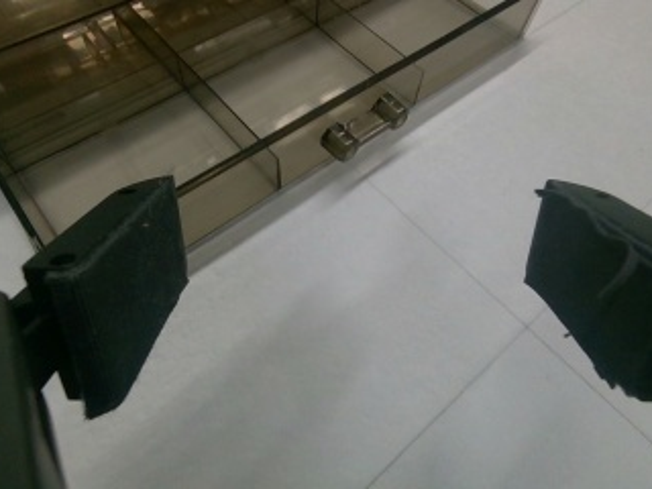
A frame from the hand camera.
- Which is more close to camera, point (622, 125) or the small metal handle at (361, 123)? Tell me briefly.
- Closer: the small metal handle at (361, 123)
- Which is nearer to us in this shot, point (245, 375) or point (534, 216)? Answer in a sentence.
- I'd say point (245, 375).
- what's the real distance point (622, 125) to the small metal handle at (361, 123)
In cm, please. No need to be exact. Tell me briefly.
- Around 12 centimetres, point to point.
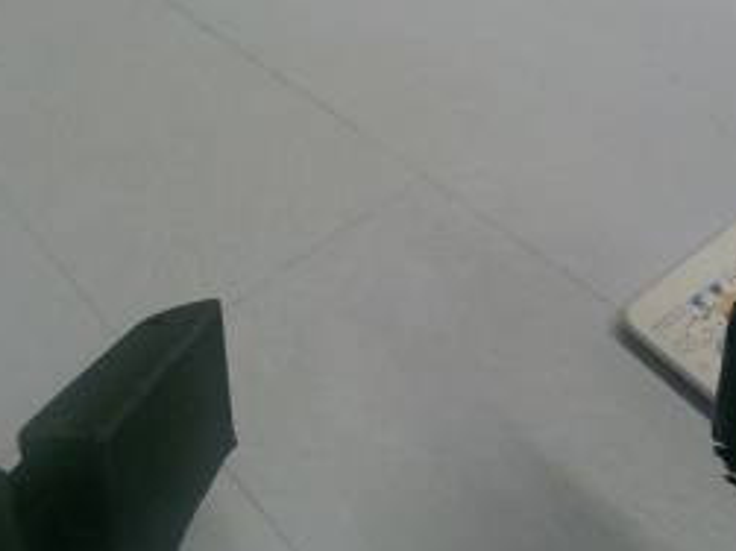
- Which is more close to camera, point (517, 455) or point (95, 496)? Tell me briefly.
- Closer: point (95, 496)
- Which is nearer to us in this shot, point (631, 150) or point (107, 68)? Answer in a sentence.
- I'd say point (631, 150).
- what's the real distance point (631, 150) to point (127, 109)
In cm, please. No need to be exact. Tell me briefly.
- Around 16 centimetres, point to point.
